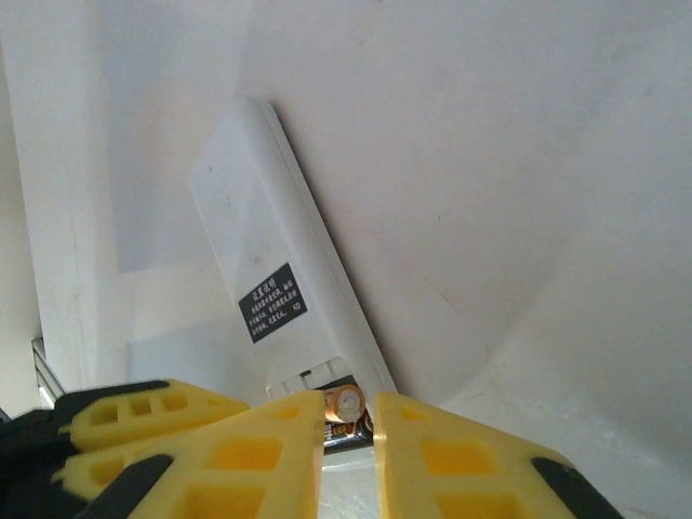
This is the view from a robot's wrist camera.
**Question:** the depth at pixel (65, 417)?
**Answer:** 0.147 m.

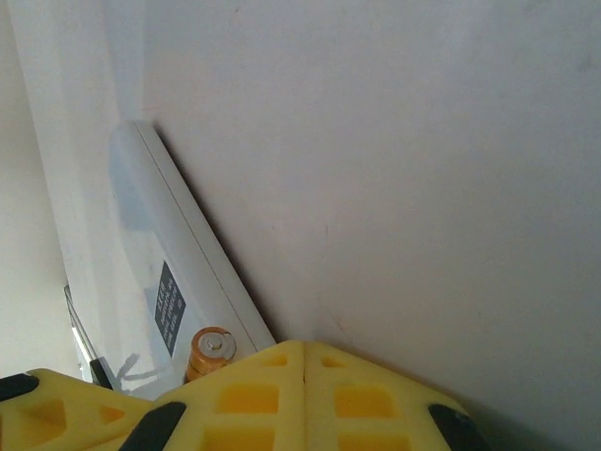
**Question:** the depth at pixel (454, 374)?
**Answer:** 0.067 m.

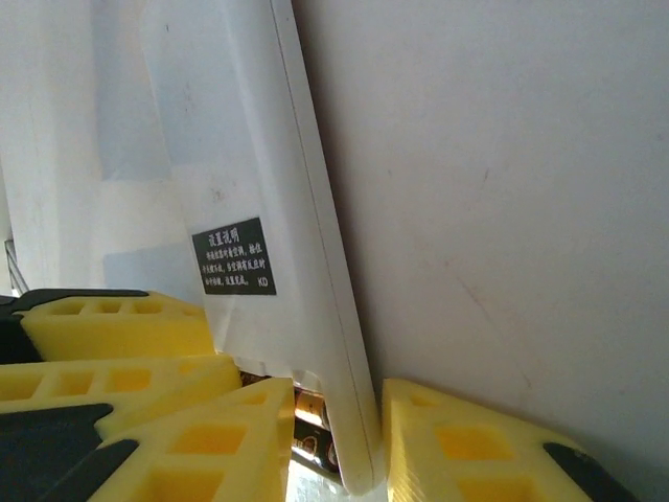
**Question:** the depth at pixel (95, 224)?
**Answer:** 0.246 m.

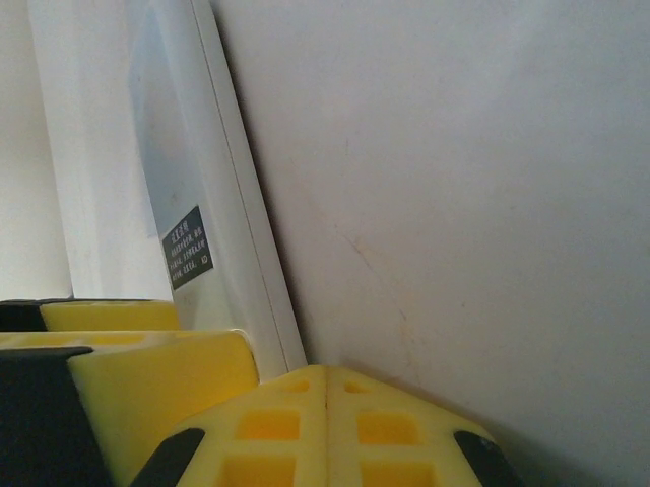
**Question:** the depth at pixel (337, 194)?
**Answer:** 0.089 m.

